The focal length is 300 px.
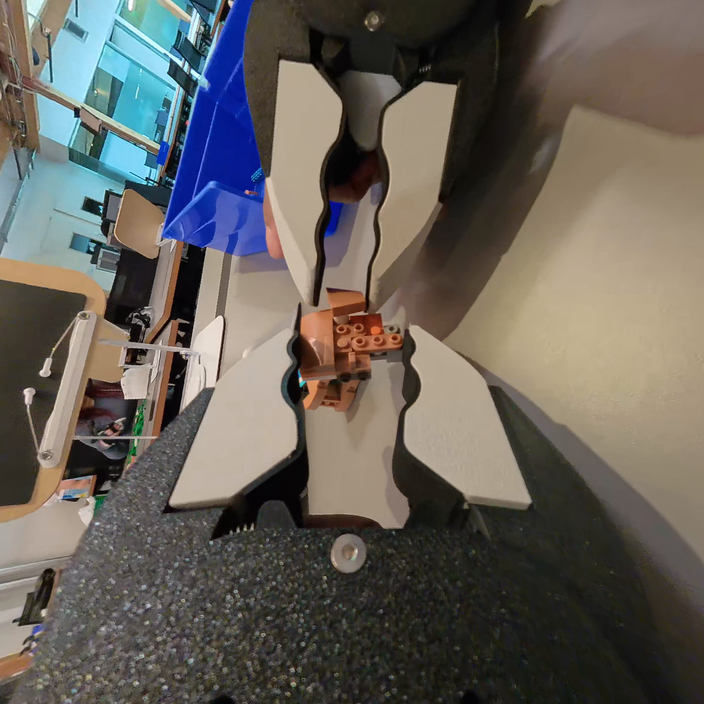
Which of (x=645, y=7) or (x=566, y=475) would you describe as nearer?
(x=566, y=475)

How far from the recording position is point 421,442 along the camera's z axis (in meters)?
0.07

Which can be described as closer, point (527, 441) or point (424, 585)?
point (424, 585)

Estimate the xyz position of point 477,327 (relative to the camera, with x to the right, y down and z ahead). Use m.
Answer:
(0.062, -0.012, 0.146)

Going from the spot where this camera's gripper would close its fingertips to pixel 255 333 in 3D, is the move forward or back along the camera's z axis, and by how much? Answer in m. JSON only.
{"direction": "forward", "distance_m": 0.211}

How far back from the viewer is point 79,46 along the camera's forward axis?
4906 mm

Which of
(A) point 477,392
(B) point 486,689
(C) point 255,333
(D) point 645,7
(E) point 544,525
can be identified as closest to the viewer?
(B) point 486,689

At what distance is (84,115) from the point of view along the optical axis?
14.077 feet

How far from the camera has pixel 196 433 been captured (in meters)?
0.08

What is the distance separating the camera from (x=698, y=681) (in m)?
0.08

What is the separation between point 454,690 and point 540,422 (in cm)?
10.3

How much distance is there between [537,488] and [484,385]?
1.36 inches

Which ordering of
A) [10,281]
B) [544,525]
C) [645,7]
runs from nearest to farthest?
[544,525] → [645,7] → [10,281]

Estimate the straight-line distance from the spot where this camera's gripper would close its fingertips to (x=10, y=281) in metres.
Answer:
0.55

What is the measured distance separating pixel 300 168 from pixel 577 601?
0.483 feet

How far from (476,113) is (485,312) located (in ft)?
0.26

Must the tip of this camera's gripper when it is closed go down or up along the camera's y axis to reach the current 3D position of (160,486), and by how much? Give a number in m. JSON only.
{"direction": "down", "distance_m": 0.039}

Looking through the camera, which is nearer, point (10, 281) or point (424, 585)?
point (424, 585)

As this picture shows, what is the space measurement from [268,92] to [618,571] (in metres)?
0.17

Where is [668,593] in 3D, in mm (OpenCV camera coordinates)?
(92, 70, 86)

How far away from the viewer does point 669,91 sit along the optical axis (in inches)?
4.24

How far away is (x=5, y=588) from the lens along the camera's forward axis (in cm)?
400.7

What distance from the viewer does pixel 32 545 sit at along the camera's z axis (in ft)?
13.73

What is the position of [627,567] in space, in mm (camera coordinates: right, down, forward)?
(86, 67, 92)

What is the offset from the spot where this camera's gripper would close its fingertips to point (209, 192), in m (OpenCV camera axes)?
(-0.098, -0.101, 0.061)

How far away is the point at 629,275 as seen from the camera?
106 millimetres

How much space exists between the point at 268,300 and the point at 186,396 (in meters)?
0.28
